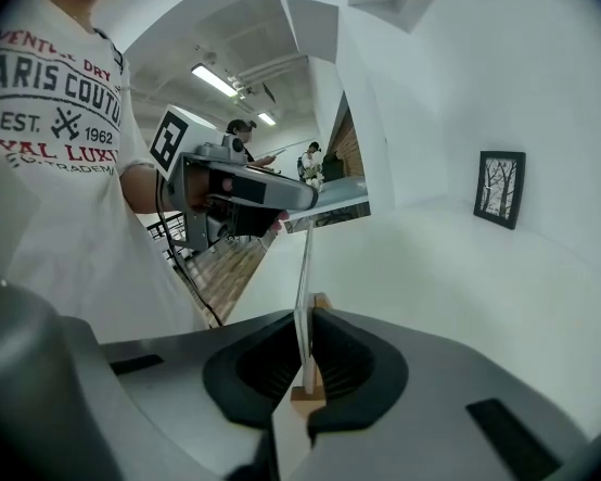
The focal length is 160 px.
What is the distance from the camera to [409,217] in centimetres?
38.2

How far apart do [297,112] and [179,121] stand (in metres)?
4.54

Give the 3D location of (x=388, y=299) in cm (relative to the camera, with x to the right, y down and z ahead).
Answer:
(11.8, 8.1, 19.9)

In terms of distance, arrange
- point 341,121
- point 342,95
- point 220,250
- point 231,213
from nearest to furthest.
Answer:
point 231,213
point 342,95
point 341,121
point 220,250

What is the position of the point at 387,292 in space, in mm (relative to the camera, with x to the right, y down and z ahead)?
(122, 75, 209)

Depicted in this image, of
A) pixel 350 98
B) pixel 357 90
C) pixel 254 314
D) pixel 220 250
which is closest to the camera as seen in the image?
pixel 254 314

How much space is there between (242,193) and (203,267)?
310.9 cm

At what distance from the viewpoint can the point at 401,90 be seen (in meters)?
0.31

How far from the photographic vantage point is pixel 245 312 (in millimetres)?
265

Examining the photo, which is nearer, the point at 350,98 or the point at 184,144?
the point at 184,144

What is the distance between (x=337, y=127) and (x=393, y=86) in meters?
1.78

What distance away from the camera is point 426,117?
0.33m

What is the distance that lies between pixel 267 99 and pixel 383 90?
12.885 ft

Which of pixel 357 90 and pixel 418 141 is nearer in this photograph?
pixel 418 141

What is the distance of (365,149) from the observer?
63.8 centimetres

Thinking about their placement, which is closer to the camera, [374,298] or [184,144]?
[184,144]

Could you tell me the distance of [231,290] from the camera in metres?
1.84

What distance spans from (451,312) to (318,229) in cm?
40.5

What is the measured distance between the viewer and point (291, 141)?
3.76 metres

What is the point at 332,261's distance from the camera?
0.33 m

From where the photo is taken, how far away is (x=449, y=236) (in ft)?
0.84

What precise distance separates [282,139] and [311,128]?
794 mm

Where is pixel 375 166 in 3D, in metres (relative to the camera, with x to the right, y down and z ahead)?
(0.290, -0.284, 0.558)
